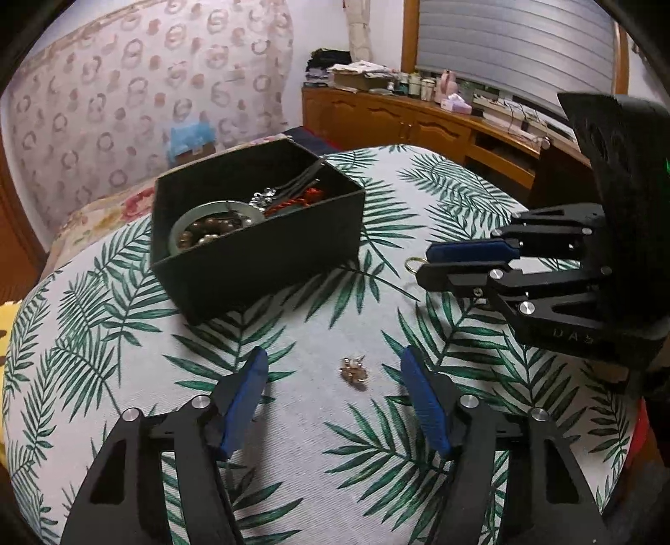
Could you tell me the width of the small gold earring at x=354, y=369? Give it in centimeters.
That'd be about 1.4 centimetres.
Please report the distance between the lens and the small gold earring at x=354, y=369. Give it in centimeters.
Its depth is about 12.8 centimetres.
